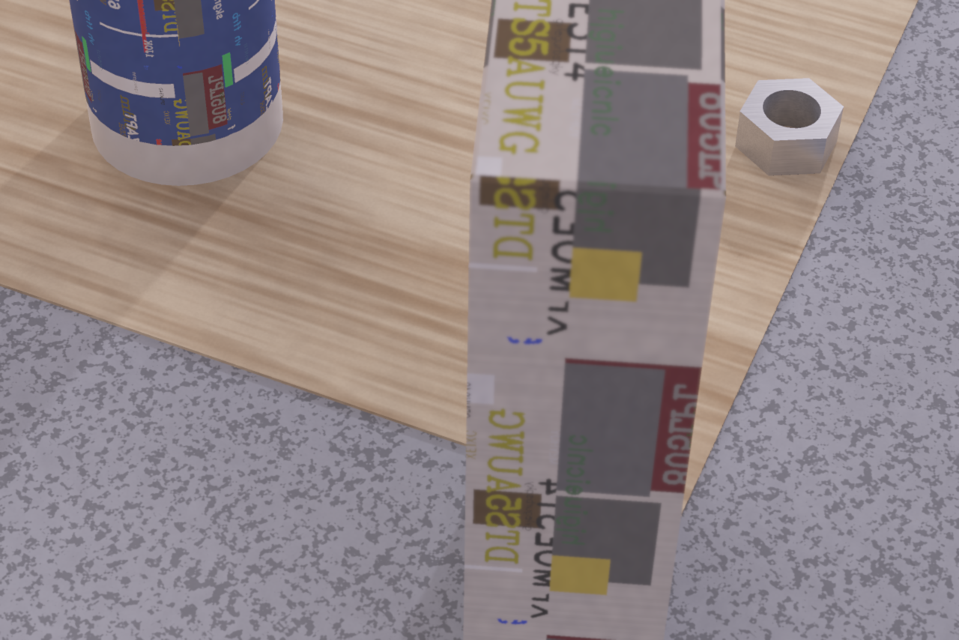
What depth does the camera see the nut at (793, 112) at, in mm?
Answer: 588 millimetres
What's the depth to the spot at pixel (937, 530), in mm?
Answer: 494 millimetres
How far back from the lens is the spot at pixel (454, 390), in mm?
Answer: 521 millimetres
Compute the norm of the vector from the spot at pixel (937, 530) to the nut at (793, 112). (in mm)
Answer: 146 millimetres
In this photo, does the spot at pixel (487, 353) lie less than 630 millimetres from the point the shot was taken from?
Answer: Yes
